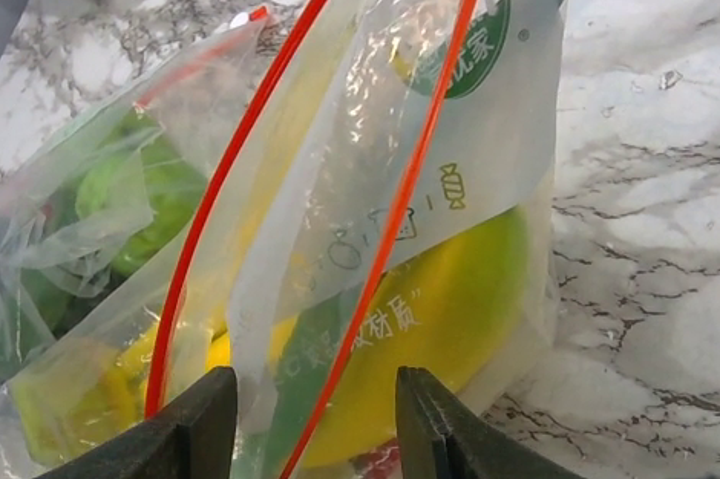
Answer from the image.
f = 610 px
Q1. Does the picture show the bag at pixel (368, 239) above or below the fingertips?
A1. above

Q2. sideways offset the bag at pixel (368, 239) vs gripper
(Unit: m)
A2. right: 0.013 m

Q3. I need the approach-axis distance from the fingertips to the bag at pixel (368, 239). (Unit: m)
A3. 0.014 m

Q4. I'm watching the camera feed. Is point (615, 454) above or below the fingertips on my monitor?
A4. below

